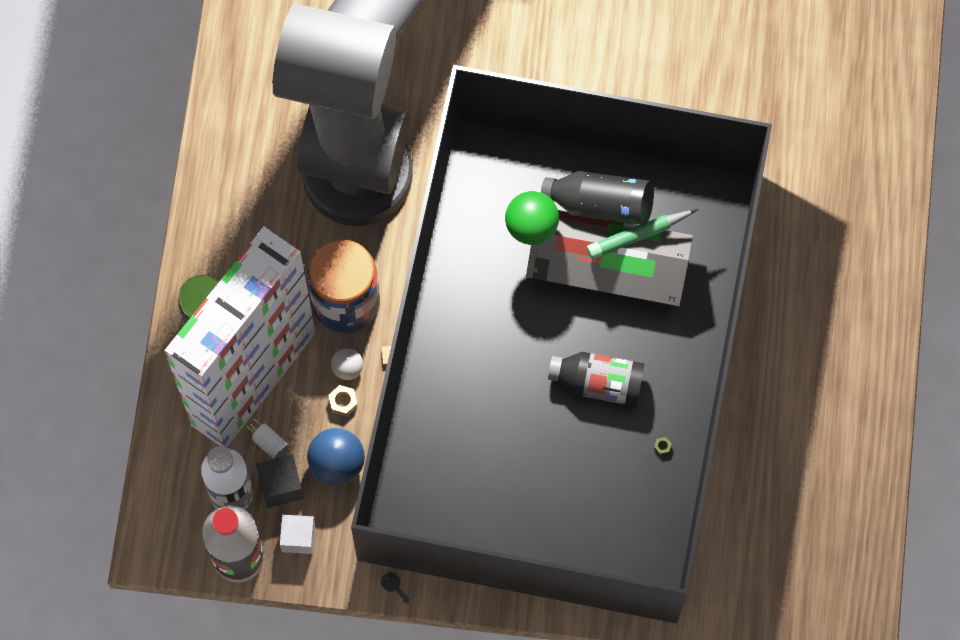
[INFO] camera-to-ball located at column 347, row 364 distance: 3.43 meters.
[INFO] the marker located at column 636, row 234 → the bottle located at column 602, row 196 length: 0.07 meters.
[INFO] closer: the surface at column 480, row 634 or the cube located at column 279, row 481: The cube located at column 279, row 481.
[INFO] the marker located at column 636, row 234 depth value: 3.41 meters.
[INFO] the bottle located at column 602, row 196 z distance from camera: 3.39 meters.
